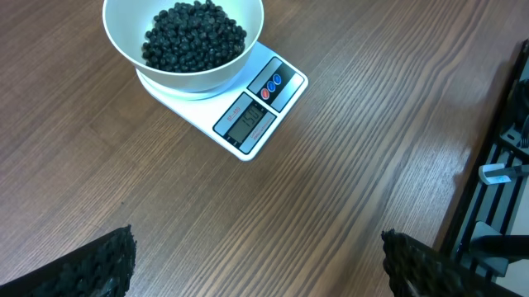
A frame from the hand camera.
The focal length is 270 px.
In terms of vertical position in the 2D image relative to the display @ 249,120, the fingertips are further down.
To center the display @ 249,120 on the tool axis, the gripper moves 2.1 cm left and 4.5 cm down.
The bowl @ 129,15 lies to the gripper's left.
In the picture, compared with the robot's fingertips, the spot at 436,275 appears lower.
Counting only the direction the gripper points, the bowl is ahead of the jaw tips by 27.3 cm.
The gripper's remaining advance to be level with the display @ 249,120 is 25.2 cm.
